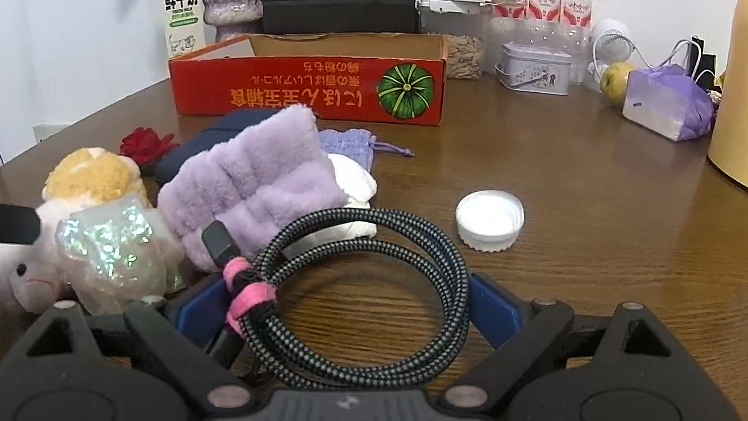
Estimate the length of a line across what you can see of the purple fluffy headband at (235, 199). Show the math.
Actual span ~ 8.5 cm
Edges: (174, 233), (325, 151)
Span in the image = sqrt((325 - 174)**2 + (233 - 151)**2) = 172 px
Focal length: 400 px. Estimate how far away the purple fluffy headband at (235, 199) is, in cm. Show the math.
Depth = focal length * actual span / span in the image = 400 * 8.5 / 172 = 19.8 cm
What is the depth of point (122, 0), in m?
0.80
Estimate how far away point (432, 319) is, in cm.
18.6
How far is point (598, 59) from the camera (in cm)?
57.8
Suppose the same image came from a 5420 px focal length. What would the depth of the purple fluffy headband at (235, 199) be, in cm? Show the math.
Depth = focal length * actual span / span in the image = 5420 * 8.5 / 172 = 267.8 cm
